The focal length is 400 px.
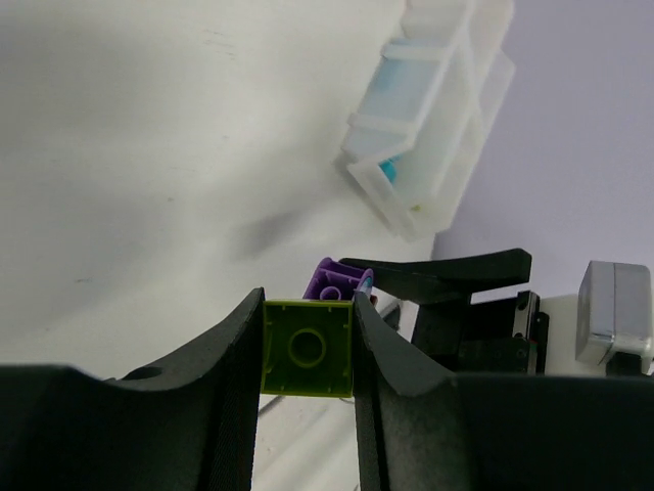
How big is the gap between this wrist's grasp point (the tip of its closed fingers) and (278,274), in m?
0.28

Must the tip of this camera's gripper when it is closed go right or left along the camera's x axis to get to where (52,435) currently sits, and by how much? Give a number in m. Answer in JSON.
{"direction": "left", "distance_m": 0.019}

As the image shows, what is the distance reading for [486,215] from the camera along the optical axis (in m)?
0.78

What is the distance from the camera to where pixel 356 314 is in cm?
12.0

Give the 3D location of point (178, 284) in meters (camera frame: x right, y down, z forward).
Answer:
(-0.117, 0.029, 0.316)

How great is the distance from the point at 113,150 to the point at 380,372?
23.2 cm

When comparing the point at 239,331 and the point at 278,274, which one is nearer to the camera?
the point at 239,331

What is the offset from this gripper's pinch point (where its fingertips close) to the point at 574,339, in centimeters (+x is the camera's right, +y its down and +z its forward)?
(13.5, 3.0, 5.7)

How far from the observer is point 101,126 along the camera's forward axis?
0.23 metres

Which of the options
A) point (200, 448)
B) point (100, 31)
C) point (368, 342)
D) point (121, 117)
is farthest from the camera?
point (121, 117)

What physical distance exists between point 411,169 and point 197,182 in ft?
0.93

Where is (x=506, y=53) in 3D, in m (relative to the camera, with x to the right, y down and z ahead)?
(0.306, -0.329, 0.670)

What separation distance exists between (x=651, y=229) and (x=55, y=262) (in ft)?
2.61

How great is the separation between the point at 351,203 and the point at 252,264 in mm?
175

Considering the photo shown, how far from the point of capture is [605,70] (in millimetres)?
603

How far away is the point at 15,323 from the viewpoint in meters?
0.23

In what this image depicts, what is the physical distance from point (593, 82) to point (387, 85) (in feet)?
1.35

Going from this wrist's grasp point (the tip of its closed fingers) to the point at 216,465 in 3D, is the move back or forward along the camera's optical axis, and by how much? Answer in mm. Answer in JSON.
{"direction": "back", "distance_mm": 71}

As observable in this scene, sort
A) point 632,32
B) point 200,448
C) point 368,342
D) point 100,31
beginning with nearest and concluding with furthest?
point 200,448 → point 368,342 → point 100,31 → point 632,32

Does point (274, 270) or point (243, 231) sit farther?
point (274, 270)

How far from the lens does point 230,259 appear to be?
356 mm

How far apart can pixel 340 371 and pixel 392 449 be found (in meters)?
0.07

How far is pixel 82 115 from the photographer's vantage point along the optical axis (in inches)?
8.71

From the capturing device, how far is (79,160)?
0.23 meters

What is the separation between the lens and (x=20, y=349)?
233mm

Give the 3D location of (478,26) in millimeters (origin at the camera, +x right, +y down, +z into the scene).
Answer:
(198, -286, 511)

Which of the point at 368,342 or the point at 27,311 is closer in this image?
the point at 368,342
